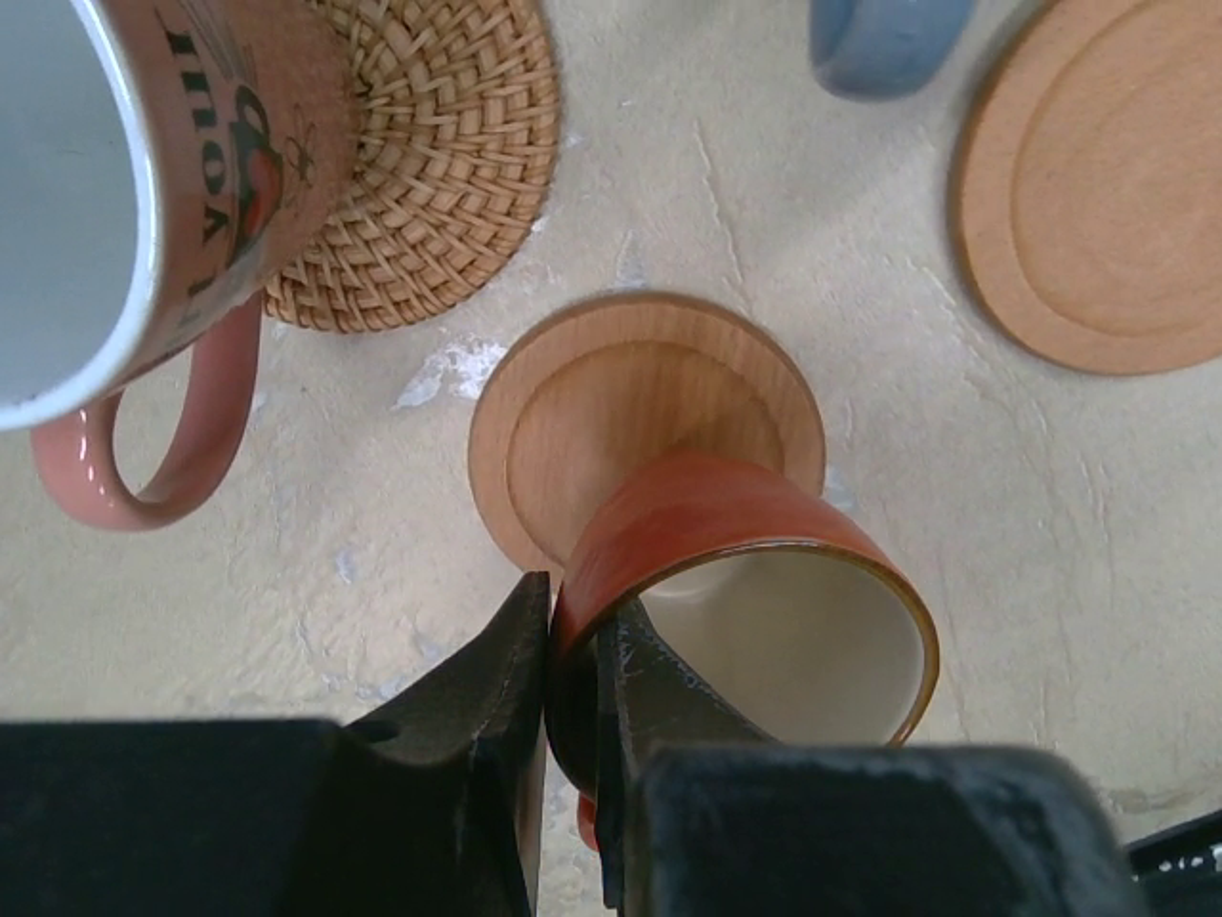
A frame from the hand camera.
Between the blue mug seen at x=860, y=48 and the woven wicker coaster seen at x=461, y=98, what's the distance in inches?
Estimated: 3.7 inches.
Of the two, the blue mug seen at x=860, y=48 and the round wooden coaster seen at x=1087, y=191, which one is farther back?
The round wooden coaster, it's more distant.
